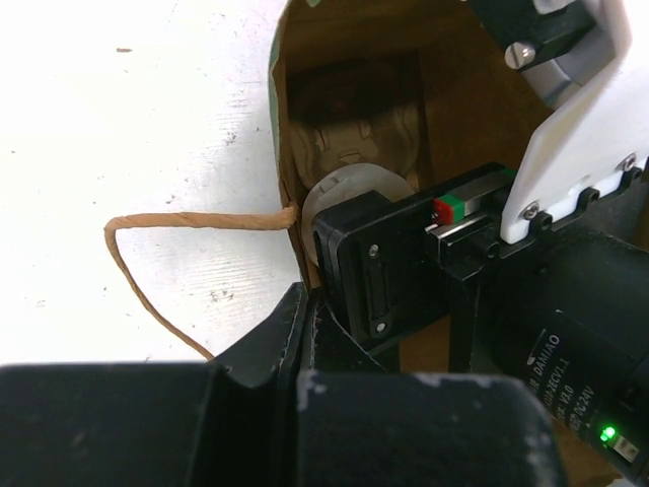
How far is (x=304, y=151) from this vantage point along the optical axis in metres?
0.35

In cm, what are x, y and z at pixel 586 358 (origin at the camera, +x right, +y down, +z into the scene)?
(6.6, 2.8, 9.8)

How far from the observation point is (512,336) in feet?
0.38

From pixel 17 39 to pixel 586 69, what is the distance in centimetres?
39.6

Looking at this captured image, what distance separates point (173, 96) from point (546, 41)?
1.101 ft

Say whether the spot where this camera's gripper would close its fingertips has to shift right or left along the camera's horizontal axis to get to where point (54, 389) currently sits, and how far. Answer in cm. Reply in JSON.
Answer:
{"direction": "left", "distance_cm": 1.7}

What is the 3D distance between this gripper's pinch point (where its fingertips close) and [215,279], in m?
0.26

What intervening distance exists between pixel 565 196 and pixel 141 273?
0.35m

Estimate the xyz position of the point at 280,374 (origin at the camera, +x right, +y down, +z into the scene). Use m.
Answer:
(-0.007, 0.023, 0.071)

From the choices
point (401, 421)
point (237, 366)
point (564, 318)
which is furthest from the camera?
point (564, 318)

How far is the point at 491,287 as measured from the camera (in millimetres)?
112

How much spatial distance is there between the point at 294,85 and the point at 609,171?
27.4 cm

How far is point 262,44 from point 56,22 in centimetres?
16.6

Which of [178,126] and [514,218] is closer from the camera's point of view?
[514,218]

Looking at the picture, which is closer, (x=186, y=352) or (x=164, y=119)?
(x=164, y=119)

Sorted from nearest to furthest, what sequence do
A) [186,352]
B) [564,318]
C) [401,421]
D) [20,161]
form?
[401,421] → [564,318] → [20,161] → [186,352]

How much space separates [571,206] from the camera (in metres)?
0.11

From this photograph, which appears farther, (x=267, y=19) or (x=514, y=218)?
(x=267, y=19)

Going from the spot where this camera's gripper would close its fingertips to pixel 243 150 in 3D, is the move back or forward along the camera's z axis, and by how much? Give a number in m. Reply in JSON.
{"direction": "forward", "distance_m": 0.228}

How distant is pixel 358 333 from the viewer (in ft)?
0.41

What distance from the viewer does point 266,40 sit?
0.37 meters

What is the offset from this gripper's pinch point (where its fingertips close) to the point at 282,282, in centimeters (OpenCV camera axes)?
(-3.6, 1.8, 26.2)

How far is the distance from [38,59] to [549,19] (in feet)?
1.24

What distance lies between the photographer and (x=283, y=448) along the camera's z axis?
0.204 feet

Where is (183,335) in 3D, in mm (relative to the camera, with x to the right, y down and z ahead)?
(-137, 85, 390)

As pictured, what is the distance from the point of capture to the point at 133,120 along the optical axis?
1.135 ft

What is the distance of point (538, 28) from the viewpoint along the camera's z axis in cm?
8.4
